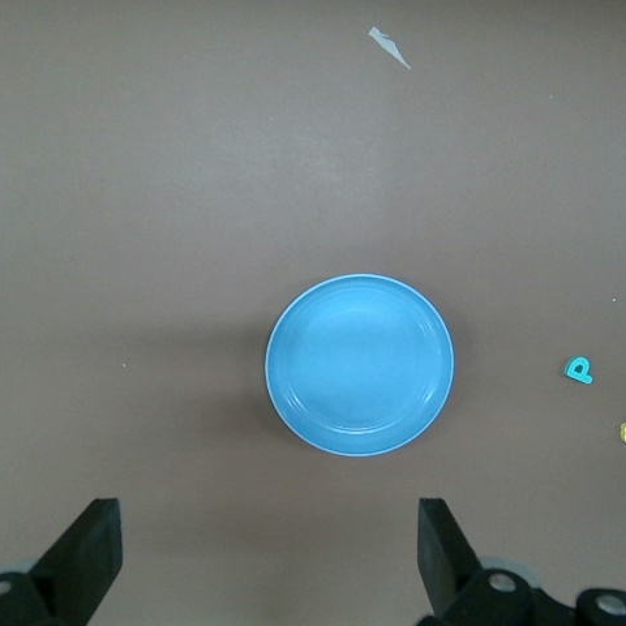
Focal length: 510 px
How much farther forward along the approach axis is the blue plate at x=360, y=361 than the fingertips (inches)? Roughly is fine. 15 inches
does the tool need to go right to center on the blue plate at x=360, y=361 Yes
